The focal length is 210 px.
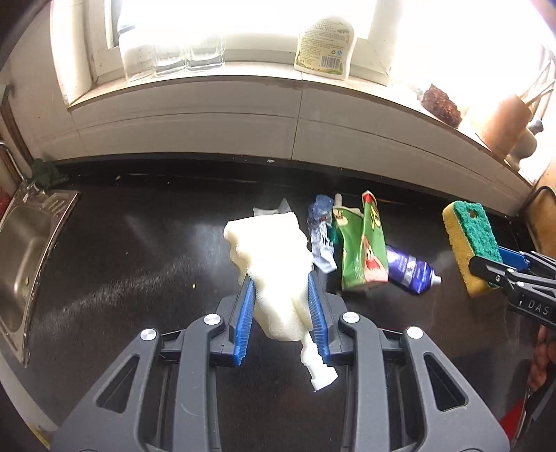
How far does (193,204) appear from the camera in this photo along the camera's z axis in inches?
12.17

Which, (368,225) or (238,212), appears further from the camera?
(238,212)

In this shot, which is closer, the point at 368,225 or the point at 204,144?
the point at 368,225

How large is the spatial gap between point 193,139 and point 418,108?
352 millimetres

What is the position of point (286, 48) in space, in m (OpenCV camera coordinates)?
(0.011, -0.267, 0.239)

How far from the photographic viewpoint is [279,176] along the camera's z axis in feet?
1.10

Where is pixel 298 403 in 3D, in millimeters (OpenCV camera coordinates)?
(21, 190, 169)

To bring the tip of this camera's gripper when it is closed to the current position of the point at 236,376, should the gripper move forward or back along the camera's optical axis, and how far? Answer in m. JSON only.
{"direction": "forward", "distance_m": 0.052}

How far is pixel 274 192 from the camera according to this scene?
13.28 inches

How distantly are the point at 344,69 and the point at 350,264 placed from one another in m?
0.26

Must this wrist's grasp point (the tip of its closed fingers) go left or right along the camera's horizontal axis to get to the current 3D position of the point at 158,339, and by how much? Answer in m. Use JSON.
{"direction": "left", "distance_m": 0.044}

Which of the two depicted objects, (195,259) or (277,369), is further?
(195,259)

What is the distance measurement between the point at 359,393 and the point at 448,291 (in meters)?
0.34

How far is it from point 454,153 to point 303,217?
29.5cm

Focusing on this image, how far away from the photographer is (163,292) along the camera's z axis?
0.23m

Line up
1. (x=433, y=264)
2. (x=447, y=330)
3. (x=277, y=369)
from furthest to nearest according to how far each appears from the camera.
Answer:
(x=433, y=264)
(x=447, y=330)
(x=277, y=369)

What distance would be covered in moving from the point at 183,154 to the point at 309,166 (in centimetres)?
20.8

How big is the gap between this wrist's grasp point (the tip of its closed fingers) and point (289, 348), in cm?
12.6

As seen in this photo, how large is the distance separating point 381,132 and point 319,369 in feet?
0.98

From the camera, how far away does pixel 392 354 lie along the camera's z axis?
6.1 cm

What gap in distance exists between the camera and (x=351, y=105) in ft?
0.79

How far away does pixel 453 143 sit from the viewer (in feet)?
0.81

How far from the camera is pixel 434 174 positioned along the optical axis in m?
0.31

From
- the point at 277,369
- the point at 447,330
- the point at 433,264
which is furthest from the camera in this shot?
the point at 433,264

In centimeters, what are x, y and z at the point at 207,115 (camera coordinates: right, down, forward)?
(-10.2, -15.8, 26.5)

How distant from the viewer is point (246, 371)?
18.7 centimetres

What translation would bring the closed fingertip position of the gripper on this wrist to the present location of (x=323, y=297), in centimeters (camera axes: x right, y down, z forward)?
(2.1, -0.2, -3.7)
